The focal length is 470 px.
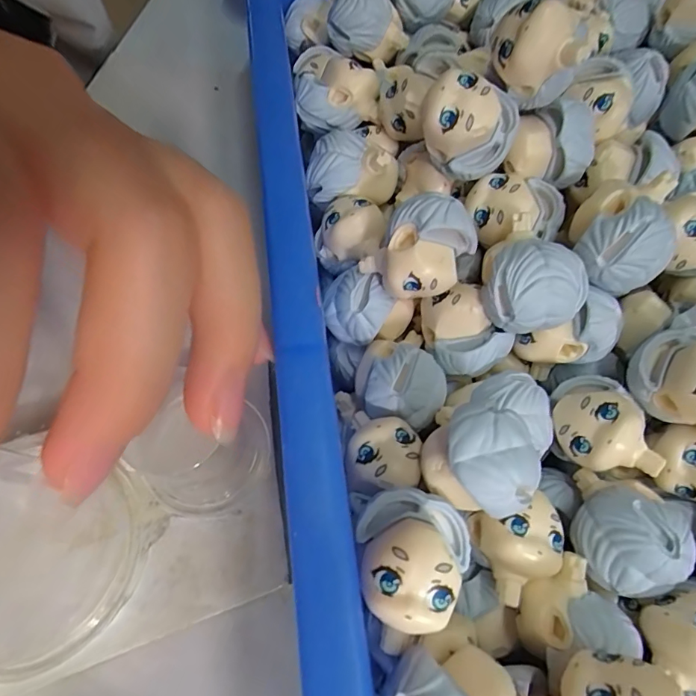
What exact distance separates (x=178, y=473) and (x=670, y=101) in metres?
0.198

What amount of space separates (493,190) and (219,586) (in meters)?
0.134

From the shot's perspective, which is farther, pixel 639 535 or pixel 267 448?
pixel 267 448

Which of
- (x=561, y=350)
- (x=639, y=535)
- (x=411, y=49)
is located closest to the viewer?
(x=639, y=535)

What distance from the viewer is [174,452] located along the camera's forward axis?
148mm

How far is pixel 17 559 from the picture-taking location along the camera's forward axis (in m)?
0.133

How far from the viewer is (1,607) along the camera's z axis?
5.03 inches

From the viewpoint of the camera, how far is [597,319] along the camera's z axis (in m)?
0.123

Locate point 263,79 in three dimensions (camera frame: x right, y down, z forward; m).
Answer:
(-0.026, -0.082, 0.144)

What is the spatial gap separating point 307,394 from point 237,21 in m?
0.238

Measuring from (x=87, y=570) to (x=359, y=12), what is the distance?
200mm

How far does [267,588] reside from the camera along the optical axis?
0.133 m

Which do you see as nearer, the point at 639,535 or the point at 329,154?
the point at 639,535

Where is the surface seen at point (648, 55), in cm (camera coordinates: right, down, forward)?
(9.7, -9.4, 15.2)

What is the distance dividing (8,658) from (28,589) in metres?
0.016

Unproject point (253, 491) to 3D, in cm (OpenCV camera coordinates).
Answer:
(-2.9, 4.3, 14.3)

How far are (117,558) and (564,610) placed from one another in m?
0.117

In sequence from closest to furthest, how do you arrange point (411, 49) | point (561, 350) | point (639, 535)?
point (639, 535) → point (561, 350) → point (411, 49)

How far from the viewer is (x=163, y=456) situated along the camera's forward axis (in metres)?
0.147

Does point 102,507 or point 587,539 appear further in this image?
point 102,507

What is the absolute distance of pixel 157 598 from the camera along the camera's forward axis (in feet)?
0.426

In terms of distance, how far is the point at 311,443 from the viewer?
99 mm

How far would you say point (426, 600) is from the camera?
0.086m
